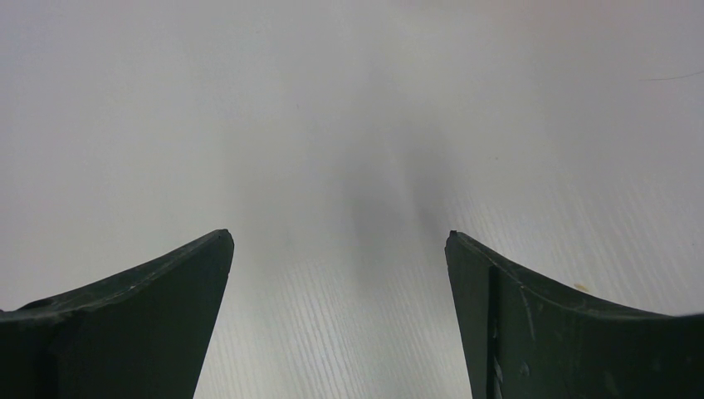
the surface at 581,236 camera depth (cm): 21.1
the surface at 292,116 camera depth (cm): 26.1
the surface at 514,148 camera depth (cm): 22.5
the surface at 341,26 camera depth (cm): 26.2
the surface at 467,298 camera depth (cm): 11.9
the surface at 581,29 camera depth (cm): 22.5
